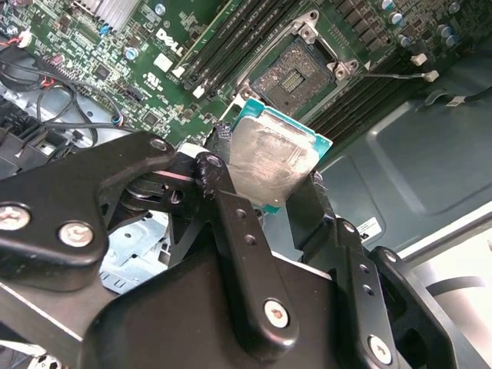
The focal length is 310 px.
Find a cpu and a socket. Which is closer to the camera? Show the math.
Cpu: at (273, 157), depth ≈ 14.3 cm
Socket: at (296, 73), depth ≈ 27.0 cm
Compare the depths: 14.3 < 27.0
Closer: cpu
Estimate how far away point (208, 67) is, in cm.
26.7
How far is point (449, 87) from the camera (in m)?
0.257
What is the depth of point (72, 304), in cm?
5.7
